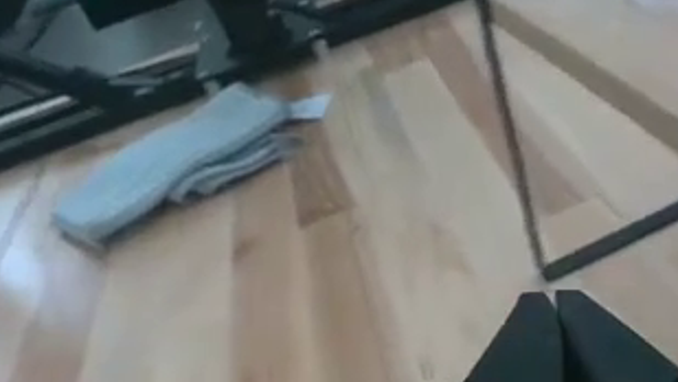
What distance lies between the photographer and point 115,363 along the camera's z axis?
0.42 metres

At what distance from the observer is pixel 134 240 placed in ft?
1.72

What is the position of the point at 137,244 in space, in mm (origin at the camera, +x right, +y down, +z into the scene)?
(-134, 37, 519)

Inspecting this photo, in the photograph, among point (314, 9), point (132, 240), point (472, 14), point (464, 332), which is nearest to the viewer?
point (464, 332)

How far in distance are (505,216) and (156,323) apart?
0.21m

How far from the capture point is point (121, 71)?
839 millimetres

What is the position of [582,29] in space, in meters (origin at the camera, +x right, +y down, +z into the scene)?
(0.073, -0.049, 0.205)

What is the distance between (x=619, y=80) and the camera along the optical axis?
0.17 meters

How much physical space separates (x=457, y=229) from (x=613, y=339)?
0.32 metres

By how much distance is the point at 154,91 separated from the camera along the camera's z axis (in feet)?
2.35

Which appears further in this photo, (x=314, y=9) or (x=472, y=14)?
(x=314, y=9)

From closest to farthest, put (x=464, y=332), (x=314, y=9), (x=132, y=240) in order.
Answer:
(x=464, y=332)
(x=132, y=240)
(x=314, y=9)

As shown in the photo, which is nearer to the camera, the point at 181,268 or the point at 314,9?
the point at 181,268

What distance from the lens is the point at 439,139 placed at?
0.49 metres

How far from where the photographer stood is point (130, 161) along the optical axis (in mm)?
574

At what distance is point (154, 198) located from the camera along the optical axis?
1.740 ft

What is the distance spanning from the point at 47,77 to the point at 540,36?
1.933 feet

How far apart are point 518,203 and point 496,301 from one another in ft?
0.26

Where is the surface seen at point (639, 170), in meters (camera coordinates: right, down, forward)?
(0.169, -0.012, 0.379)

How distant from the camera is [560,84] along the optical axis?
1.609ft

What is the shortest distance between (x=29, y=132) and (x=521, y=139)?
1.628 ft

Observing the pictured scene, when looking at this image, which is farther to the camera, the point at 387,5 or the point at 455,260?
the point at 387,5

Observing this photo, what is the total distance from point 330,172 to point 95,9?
2.219 feet
